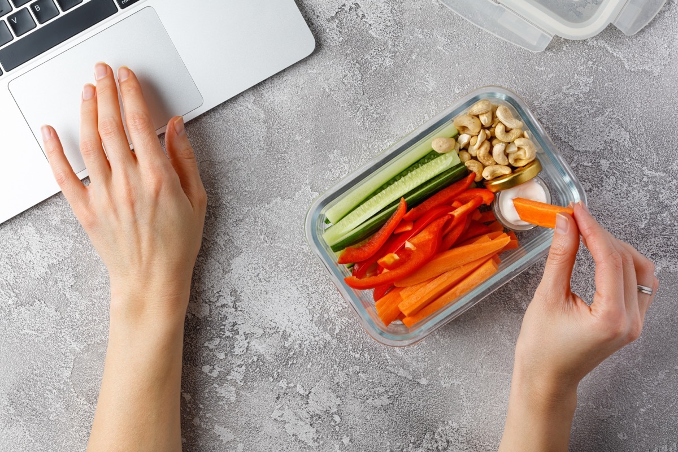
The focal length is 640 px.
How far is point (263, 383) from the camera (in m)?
0.499
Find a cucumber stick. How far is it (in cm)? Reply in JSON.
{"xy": [390, 196], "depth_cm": 45.6}
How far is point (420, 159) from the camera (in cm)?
45.8
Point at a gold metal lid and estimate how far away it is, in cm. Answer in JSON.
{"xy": [514, 177], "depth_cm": 44.8}
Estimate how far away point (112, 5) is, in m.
0.450
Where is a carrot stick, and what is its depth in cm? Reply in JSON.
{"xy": [453, 260], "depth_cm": 45.1}
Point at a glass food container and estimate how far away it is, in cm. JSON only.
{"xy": [511, 259], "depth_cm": 47.4}
